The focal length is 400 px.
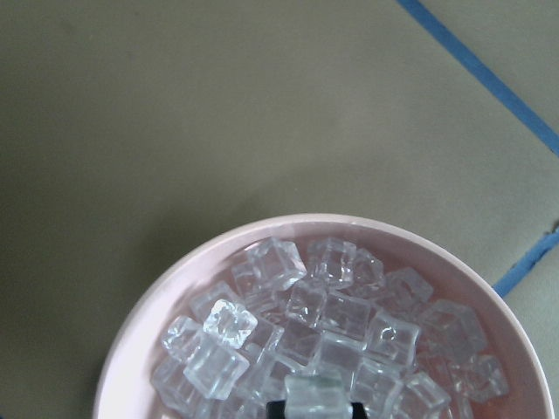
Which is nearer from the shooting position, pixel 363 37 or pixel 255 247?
pixel 255 247

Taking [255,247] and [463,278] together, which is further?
[255,247]

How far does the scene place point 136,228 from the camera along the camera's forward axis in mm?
279

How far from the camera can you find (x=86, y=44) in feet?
0.919

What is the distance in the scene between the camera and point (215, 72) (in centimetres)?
27.6

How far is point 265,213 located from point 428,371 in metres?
0.136

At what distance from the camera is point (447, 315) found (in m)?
0.208

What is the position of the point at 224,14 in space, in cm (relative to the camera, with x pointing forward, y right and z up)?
(27.5, -3.9, 13.2)

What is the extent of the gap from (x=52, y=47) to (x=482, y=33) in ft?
0.962

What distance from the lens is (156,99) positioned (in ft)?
0.912

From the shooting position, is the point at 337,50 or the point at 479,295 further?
the point at 337,50

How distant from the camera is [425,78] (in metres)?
0.269

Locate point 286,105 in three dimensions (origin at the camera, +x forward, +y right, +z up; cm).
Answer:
(27.4, 0.4, 7.0)

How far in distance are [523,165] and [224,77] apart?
8.17 inches

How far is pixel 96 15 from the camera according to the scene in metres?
0.280

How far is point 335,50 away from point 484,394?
0.221 metres

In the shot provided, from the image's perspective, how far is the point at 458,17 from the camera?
0.877 ft

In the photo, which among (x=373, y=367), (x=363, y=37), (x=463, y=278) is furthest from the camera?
(x=363, y=37)

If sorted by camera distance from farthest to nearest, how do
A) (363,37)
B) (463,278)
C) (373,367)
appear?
1. (363,37)
2. (373,367)
3. (463,278)

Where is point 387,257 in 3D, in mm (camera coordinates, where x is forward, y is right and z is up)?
(220, 58, -27)

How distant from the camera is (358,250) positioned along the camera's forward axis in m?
0.223

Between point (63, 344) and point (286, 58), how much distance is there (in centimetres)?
25.1

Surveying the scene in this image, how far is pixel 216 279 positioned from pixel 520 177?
207 millimetres
